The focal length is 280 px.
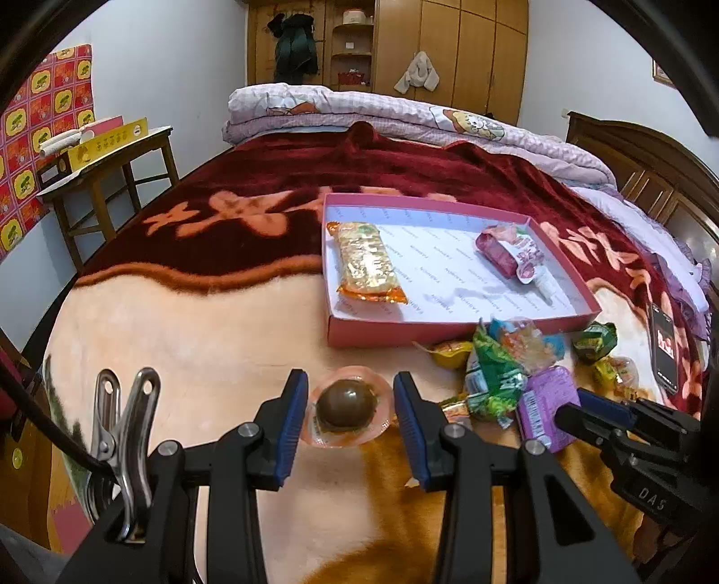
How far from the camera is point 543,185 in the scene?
0.566m

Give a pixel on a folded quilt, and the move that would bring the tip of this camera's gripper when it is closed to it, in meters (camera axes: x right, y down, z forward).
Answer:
(403, 112), offset (0.209, -0.760, 0.690)

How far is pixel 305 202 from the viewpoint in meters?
0.330

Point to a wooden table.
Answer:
(112,166)

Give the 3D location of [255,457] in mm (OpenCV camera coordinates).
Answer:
(-27, 45, 70)

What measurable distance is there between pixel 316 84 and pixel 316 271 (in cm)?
330.5

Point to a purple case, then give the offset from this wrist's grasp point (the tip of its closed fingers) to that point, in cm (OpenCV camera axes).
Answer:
(545, 405), offset (13.7, 3.3, 1.4)

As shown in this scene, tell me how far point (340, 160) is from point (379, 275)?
1.349 feet

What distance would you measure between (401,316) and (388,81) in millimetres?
2803

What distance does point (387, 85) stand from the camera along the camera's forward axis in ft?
6.508

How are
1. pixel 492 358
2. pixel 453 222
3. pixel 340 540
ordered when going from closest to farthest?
pixel 340 540 < pixel 492 358 < pixel 453 222

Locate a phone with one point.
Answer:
[665, 346]

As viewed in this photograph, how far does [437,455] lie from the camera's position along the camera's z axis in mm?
70

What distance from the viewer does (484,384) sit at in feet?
0.480

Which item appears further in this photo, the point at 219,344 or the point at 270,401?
the point at 219,344

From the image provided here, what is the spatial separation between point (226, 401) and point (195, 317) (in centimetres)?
8.3

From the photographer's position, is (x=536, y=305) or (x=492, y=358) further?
(x=536, y=305)

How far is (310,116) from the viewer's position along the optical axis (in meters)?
0.832

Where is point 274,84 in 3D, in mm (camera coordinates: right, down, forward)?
(-283, -866, 783)

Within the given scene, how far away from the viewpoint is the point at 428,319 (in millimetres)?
210

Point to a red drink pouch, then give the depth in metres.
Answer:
[511,252], 0.237 metres

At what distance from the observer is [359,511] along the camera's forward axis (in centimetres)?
11.8

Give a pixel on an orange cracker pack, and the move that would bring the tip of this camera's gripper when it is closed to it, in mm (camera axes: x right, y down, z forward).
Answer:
(366, 263), offset (15, -70, 86)
